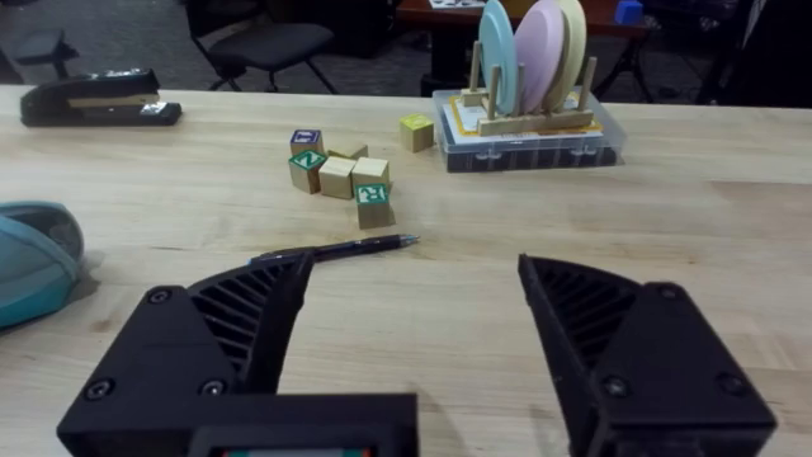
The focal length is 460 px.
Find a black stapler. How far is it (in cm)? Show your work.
Location: (111, 99)
Edges: (22, 99), (159, 96)
Apparent size = sqrt((159 - 22)**2 + (99 - 96)**2) = 137 px
Real size ~ 16.0 cm
Depth = focal length * real size / apparent size = 460 * 16.0 / 137 = 53.7 cm
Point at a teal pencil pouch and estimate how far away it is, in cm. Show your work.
Location: (41, 234)
Edges: (41, 202), (41, 315)
Apparent size = 315 - 202 = 113 px
Real size ~ 8.5 cm
Depth = focal length * real size / apparent size = 460 * 8.5 / 113 = 34.6 cm
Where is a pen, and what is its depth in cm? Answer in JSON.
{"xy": [393, 241], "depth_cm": 40.9}
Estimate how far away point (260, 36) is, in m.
2.02
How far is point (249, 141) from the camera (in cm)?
55.1
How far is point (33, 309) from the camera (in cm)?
34.5
